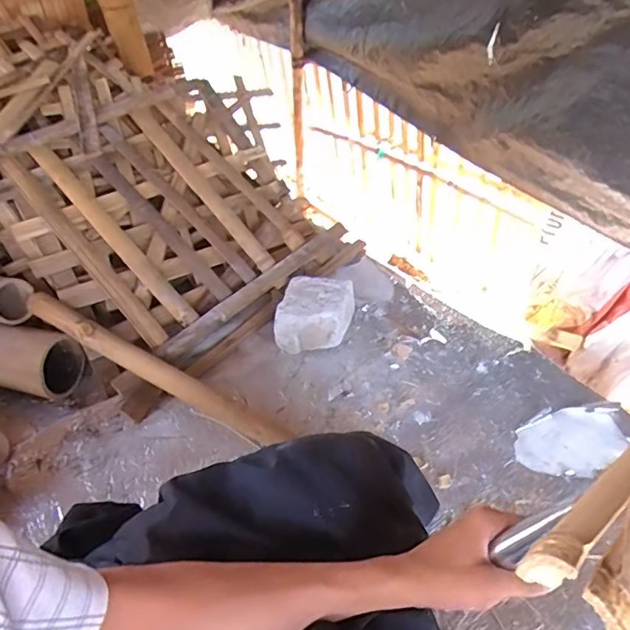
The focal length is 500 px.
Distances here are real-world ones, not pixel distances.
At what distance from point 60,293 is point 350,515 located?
62.7 centimetres

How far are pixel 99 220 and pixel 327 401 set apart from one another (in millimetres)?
539

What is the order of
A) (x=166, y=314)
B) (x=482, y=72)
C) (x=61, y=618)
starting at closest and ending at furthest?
1. (x=61, y=618)
2. (x=166, y=314)
3. (x=482, y=72)

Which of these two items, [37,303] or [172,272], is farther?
[172,272]

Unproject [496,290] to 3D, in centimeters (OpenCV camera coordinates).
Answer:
(65.8, -8.9, 181.2)

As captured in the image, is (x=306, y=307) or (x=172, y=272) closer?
(x=306, y=307)

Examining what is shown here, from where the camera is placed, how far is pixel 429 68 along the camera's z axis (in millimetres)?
1367

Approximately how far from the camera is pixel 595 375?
1251 mm

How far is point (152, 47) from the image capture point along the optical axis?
1470mm

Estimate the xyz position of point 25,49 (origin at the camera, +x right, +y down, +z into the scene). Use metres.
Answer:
(-0.636, -0.584, 1.100)

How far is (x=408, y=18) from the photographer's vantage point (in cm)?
144.5

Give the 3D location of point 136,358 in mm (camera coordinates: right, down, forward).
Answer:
(-273, 67, 765)

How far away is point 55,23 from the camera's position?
130.2 centimetres

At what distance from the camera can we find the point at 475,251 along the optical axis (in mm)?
1809

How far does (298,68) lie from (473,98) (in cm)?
96.6

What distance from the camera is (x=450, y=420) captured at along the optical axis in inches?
29.75

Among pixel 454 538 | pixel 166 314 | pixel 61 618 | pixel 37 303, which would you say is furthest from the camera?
pixel 166 314

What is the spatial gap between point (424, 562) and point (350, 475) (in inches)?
4.53

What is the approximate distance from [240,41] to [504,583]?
9.038 feet

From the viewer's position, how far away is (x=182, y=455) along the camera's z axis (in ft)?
2.376

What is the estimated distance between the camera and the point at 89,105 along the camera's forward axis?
1005 mm

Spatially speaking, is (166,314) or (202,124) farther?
(202,124)

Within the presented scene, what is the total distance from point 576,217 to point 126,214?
1.016 m
